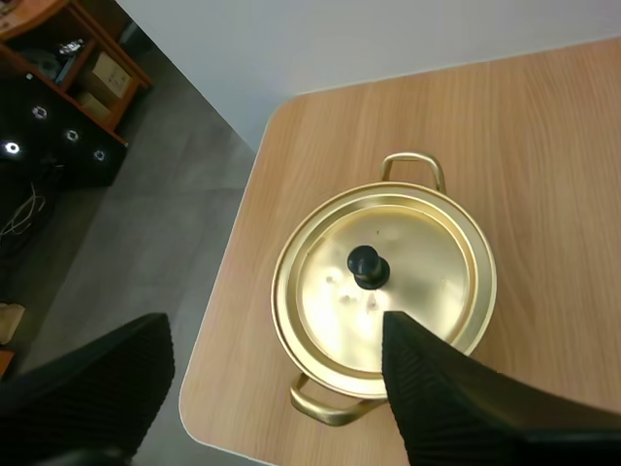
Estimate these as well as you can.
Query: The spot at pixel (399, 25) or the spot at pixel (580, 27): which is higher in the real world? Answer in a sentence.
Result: It's the spot at pixel (399, 25).
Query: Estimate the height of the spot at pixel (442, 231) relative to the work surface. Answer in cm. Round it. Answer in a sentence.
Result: Its height is 7 cm.
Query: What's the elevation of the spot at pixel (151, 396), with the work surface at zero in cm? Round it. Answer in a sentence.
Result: It's 25 cm up.
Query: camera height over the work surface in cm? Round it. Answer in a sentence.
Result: The camera is at 33 cm.
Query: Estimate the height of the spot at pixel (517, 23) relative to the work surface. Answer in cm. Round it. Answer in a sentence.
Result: Its height is 4 cm.
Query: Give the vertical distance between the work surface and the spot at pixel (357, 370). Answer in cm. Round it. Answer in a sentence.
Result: Its height is 7 cm.
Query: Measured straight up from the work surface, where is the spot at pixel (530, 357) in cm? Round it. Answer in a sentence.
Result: It's 0 cm up.
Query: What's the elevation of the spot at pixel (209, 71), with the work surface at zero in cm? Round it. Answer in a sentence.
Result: It's 7 cm up.
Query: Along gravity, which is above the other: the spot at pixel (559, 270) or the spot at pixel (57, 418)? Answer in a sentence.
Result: The spot at pixel (57, 418) is higher.
